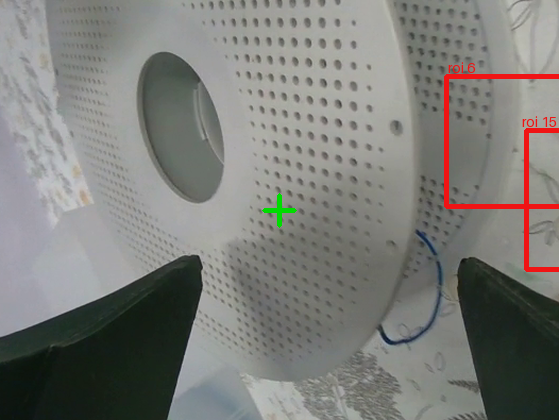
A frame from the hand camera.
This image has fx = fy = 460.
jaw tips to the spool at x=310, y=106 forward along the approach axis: 0.5 inches
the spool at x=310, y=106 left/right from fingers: 0.2 inches left
